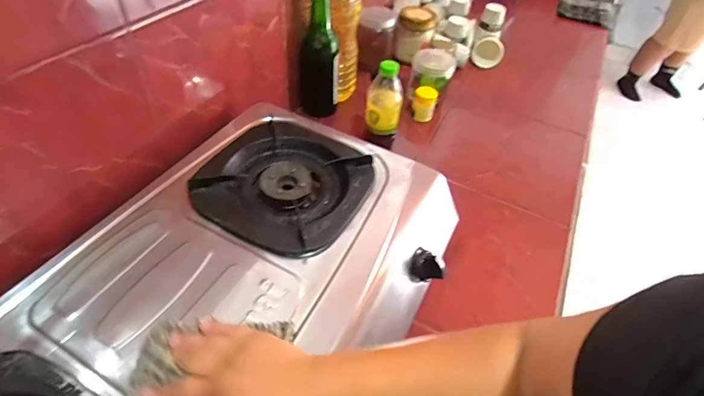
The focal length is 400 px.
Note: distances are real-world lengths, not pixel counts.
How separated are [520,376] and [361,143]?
1.371ft

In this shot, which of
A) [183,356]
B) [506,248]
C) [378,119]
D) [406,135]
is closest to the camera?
[183,356]

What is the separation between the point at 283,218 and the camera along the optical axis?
1.714ft

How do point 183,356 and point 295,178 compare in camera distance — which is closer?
point 183,356

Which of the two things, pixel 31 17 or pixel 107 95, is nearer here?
pixel 31 17

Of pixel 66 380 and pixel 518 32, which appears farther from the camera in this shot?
pixel 518 32

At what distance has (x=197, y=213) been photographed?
1.654ft

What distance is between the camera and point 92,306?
41.6 centimetres

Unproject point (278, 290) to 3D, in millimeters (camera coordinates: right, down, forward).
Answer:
(-81, 101, 441)

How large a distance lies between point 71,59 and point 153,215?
0.625ft

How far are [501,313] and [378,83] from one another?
457 mm

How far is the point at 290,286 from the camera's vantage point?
0.446 meters

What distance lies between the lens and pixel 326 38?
784mm

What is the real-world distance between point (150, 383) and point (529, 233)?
0.604 metres

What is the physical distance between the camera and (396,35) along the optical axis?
3.303ft

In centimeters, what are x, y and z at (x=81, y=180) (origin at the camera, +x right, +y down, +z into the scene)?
(-33.4, -2.2, 49.5)

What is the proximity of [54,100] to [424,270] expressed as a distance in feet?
1.513

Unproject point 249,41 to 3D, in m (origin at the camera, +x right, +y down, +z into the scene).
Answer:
(-0.177, -0.269, 0.692)

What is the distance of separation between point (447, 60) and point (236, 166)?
58.1 cm

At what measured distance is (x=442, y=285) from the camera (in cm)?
61.3

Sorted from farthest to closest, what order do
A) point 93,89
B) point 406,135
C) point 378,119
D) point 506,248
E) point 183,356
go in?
point 406,135
point 378,119
point 506,248
point 93,89
point 183,356

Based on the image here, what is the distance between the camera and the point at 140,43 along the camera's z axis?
0.485m

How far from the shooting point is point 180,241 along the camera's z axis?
482 mm
